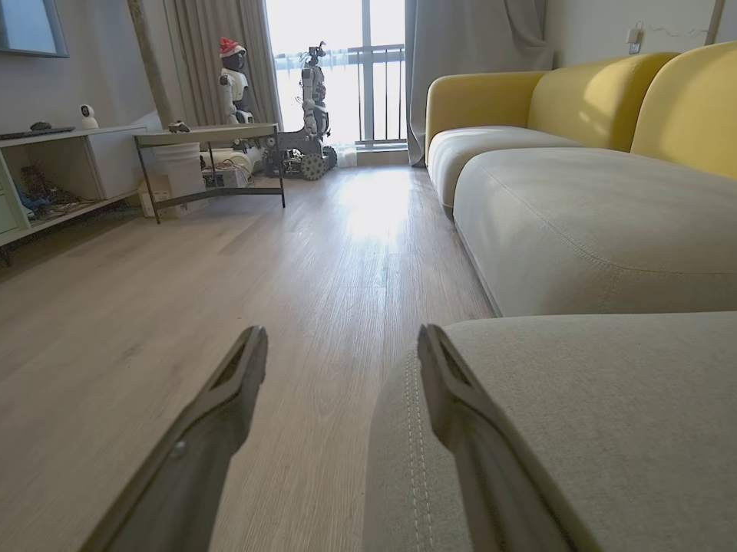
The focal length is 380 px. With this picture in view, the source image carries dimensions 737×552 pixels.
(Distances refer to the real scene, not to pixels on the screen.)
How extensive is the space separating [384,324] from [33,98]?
222.6 centimetres

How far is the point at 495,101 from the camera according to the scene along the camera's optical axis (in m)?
2.53

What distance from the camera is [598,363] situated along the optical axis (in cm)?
29.3

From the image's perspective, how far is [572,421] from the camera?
0.24 m

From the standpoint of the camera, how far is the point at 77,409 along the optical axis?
2.429ft

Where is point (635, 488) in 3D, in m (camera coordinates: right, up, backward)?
(0.133, -0.107, -0.197)

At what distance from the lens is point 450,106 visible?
2623 millimetres

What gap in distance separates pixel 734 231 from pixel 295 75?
3.60m

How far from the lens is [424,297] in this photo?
114.8cm

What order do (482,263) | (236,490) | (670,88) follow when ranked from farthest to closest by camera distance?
1. (670,88)
2. (482,263)
3. (236,490)

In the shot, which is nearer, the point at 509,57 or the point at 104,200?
the point at 104,200

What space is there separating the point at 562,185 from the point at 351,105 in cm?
323.6

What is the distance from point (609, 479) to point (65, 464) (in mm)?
806

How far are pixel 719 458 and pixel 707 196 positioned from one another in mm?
682

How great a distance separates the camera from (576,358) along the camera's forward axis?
30.1cm

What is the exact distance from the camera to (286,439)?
67.0cm

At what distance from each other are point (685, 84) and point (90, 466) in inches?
68.32

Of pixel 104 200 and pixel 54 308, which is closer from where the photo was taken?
pixel 54 308

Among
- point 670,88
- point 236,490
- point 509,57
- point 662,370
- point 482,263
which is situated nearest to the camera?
point 662,370

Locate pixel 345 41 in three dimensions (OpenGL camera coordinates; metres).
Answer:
(-0.217, 2.149, -3.465)

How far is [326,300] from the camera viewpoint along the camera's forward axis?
45.34 inches

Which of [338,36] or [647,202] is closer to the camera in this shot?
[647,202]

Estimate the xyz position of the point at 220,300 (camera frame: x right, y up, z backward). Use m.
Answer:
(-0.467, -0.080, -1.173)
